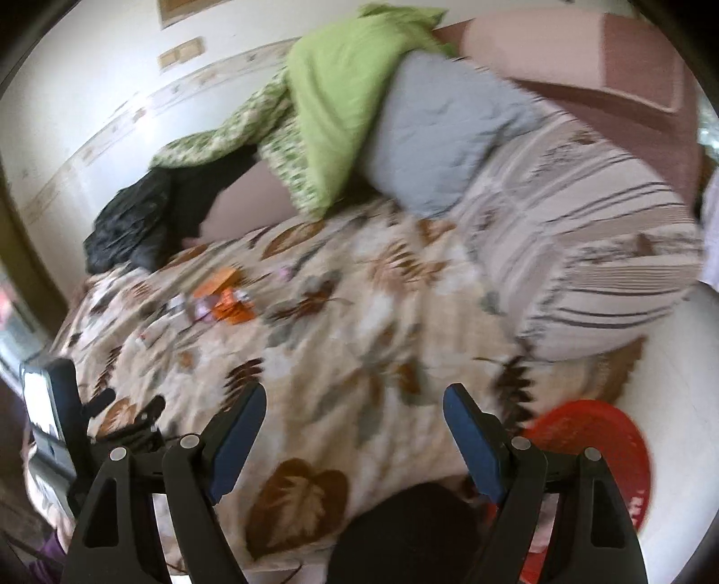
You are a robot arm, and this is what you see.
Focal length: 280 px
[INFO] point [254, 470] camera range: 9.7 in.
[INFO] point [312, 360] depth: 13.4 in.
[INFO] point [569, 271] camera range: 8.2 in.
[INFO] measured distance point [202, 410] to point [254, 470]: 4.6 in.
